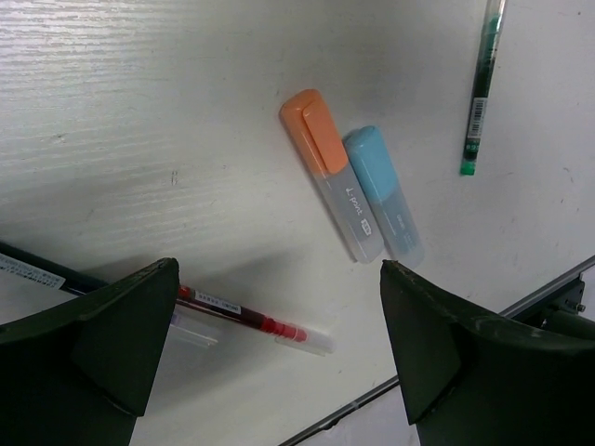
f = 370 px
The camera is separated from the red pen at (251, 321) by 8.3 in.
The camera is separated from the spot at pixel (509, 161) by 12.8 in.
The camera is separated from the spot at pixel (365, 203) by 9.0 in.
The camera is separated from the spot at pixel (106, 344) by 3.7 in.
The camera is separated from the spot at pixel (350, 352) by 10.8 in.
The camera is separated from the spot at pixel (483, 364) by 2.7 in.
